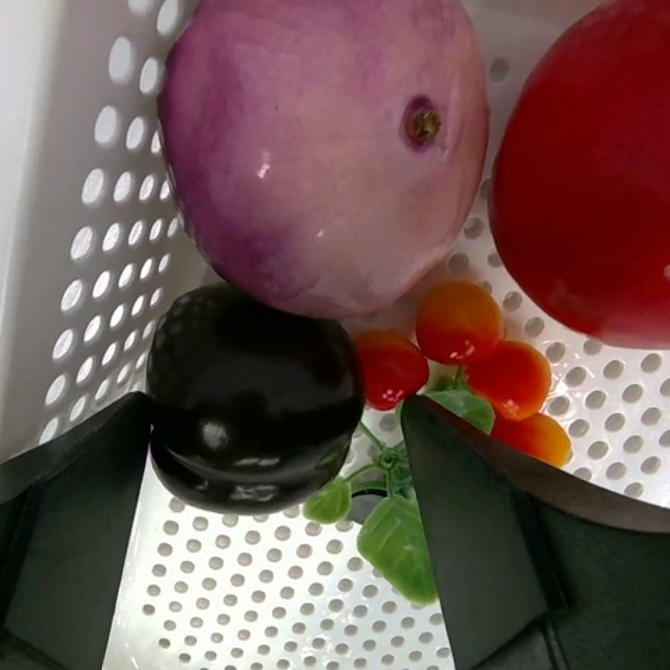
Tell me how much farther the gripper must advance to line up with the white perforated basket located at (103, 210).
1.0 centimetres
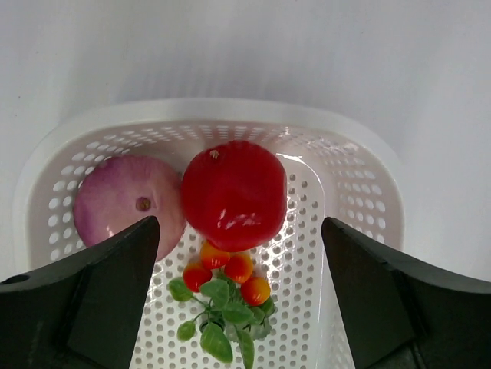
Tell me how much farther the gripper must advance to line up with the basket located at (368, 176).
5.2 centimetres
